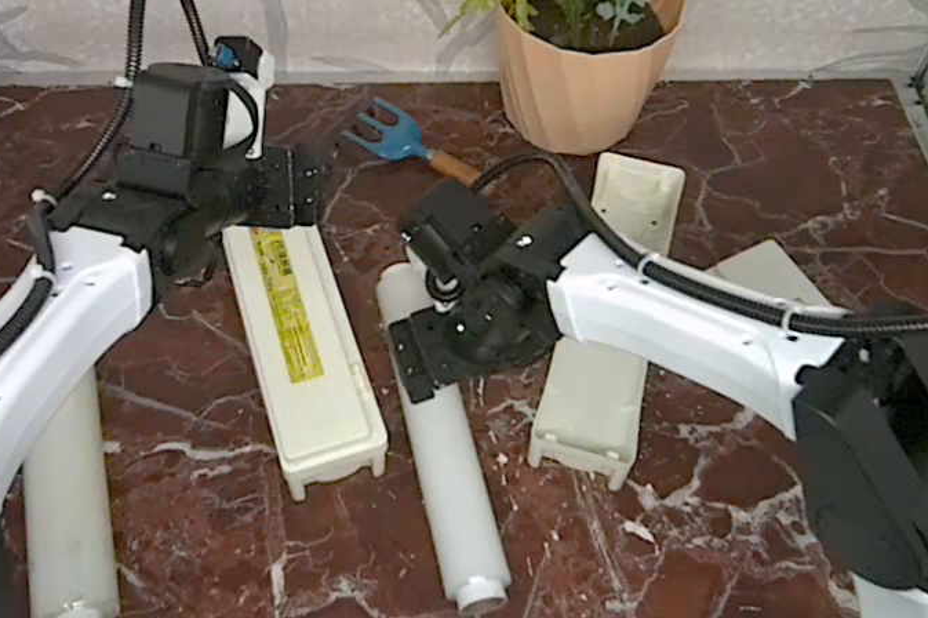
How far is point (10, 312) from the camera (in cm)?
54.3
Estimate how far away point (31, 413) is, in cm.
51.5
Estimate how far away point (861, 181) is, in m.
1.135
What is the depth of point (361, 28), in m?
1.220
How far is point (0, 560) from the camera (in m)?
0.473
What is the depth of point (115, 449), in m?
0.929
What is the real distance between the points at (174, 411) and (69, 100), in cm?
44.9
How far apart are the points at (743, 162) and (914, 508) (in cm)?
68.0
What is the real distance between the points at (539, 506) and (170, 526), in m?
0.325
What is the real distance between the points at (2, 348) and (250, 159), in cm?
28.6
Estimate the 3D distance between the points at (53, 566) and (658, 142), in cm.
76.7
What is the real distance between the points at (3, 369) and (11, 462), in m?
0.046
